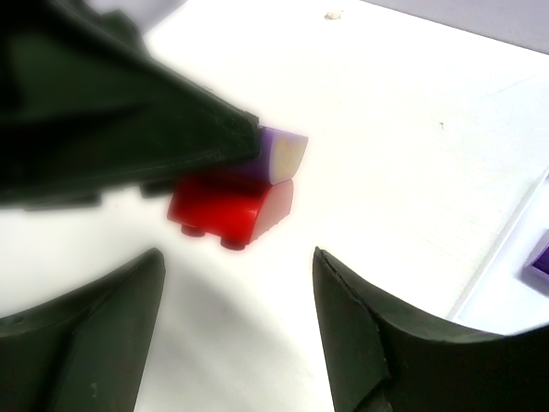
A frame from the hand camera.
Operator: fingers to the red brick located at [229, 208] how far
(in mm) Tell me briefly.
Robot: About 34 mm straight-line.
